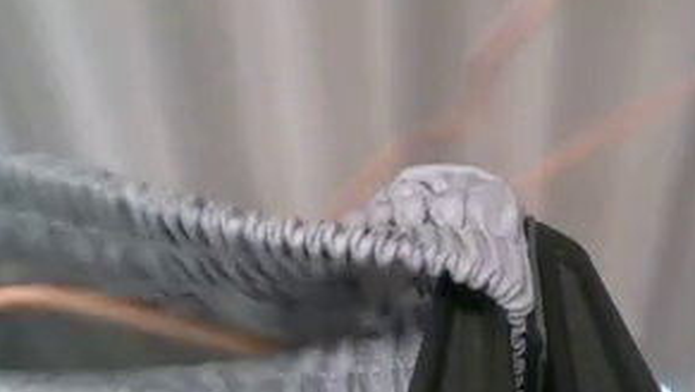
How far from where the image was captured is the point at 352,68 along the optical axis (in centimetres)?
122.0

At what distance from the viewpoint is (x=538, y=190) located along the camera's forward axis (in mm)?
1176

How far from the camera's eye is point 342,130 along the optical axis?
4.225 feet

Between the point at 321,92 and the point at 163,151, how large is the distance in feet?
1.17

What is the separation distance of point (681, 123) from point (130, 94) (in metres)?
0.93

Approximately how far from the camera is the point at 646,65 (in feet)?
3.31

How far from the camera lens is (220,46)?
4.289ft

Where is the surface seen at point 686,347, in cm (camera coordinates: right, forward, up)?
(55.1, 118.0, -24.4)

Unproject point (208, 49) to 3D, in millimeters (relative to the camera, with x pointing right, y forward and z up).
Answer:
(-221, 1316, 237)

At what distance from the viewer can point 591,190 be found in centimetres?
114.9

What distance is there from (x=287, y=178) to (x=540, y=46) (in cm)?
52.6

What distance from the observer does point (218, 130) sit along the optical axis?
139.7 centimetres

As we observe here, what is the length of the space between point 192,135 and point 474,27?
56.2 cm

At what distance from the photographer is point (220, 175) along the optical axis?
144.3 centimetres

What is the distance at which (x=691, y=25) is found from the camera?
3.113 feet

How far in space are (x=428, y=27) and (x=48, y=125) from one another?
784 millimetres

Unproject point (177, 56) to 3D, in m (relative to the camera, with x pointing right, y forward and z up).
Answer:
(-0.274, 1.331, 0.227)
